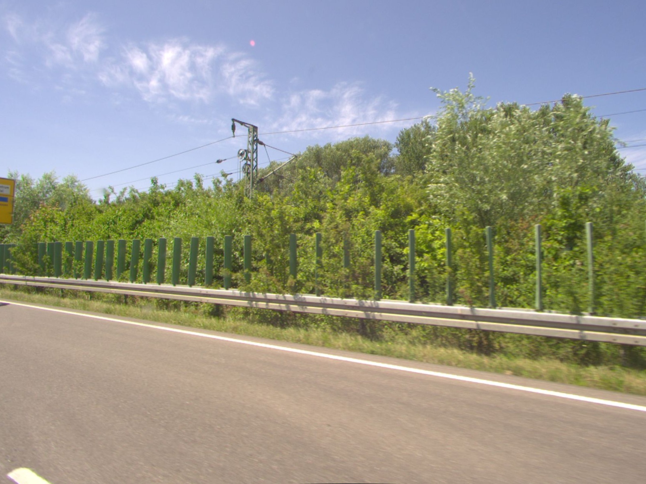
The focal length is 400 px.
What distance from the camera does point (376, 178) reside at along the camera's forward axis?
1118 cm

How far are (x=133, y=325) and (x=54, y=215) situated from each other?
17.6 metres

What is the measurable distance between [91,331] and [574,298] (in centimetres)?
842

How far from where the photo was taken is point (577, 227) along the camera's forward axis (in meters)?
7.48

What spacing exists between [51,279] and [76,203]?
33.7 feet

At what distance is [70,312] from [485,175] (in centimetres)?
1098

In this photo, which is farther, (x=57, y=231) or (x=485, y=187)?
(x=57, y=231)

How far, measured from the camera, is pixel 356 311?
691cm

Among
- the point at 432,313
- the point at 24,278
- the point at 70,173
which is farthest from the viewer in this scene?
the point at 70,173

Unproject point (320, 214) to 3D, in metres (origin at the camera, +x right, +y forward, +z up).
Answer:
(-0.05, 11.78, 0.79)

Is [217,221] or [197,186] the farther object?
[197,186]

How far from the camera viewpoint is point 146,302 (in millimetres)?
11602

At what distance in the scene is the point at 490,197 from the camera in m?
8.67

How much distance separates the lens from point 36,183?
2619 cm

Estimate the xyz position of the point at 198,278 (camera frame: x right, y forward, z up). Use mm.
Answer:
(-3788, 12433, -1091)

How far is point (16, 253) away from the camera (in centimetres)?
1537

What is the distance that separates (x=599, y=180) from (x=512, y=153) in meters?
2.39

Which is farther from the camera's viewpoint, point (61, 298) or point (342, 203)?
point (61, 298)

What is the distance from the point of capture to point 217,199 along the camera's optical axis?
40.9ft

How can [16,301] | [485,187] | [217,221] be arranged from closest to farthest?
[485,187] → [217,221] → [16,301]

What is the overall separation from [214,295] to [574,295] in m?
7.15

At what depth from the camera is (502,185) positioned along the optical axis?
911 centimetres

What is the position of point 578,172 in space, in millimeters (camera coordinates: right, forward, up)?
(5509, 8239, 1438)
